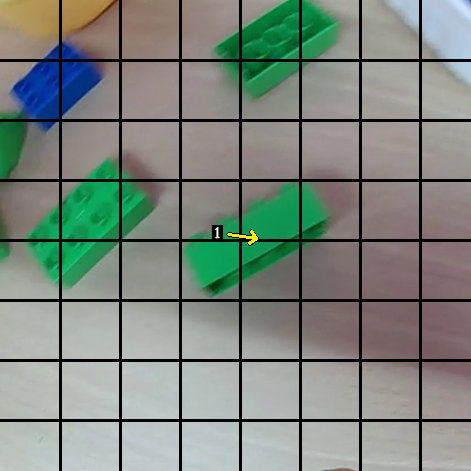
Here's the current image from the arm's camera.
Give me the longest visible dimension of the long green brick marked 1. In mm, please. 64
